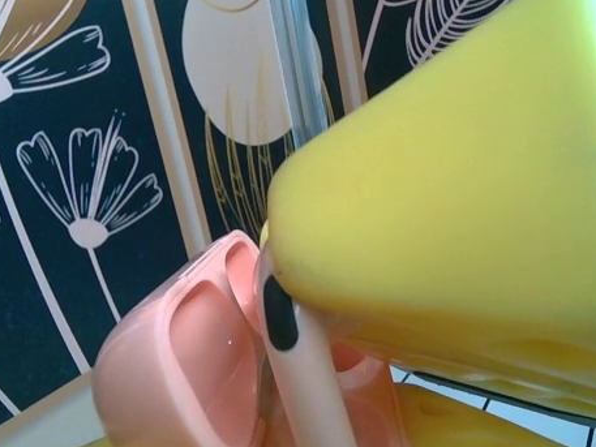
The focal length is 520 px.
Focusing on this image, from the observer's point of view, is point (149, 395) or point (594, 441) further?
point (594, 441)

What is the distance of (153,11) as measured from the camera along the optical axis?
593 millimetres

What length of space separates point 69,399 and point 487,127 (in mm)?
568

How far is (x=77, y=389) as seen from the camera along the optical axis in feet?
1.736

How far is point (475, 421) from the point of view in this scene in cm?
7.2

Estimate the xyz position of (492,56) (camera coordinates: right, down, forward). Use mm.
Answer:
(17, -15, 45)

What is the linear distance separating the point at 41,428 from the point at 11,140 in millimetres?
274

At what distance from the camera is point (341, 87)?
0.769 metres

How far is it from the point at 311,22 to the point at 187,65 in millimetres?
225

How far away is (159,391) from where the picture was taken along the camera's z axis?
0.055 meters

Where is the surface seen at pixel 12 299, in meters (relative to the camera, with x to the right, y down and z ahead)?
(-0.261, 0.069, 0.479)

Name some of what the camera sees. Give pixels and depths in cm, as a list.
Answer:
- salmon-pink charging case (184, 395): 5.6 cm
- salmon earbud (320, 408): 5.6 cm

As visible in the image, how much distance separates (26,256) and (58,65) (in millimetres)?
186

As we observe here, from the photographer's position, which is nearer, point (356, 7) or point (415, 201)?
point (415, 201)

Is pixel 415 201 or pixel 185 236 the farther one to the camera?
pixel 185 236

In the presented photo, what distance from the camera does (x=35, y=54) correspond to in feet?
1.607

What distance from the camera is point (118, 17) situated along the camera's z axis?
0.557m

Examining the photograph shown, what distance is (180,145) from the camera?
628 mm
